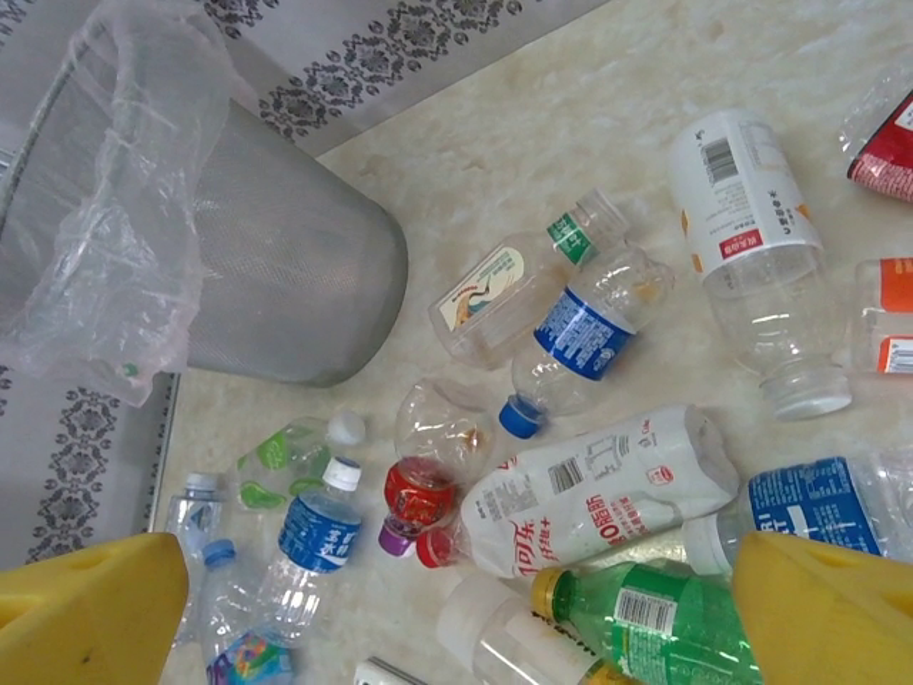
- Would at least one of these be false in the camera view: 'the white cap seen at (347, 428) is left of the gripper', 'the gripper is right of the white cap seen at (347, 428)'?
- No.
- If the green bottle seen at (666, 624) and the white cap seen at (347, 428) were towed in a line straight toward the camera, would the white cap seen at (347, 428) be in front?
- No.
- If they were exactly equal in size, which would fill less of the frame: the green bottle seen at (666, 624) or the white cap seen at (347, 428)?
- The white cap.
- Which side, left or right, should the arm veer to avoid clipping the blue-labelled bottle seen at (614, 298)?
- Left.
- Within the frame, could more equal-width items be lined up side by side to the right of the blue-labelled bottle seen at (614, 298) than to its left?
- No.
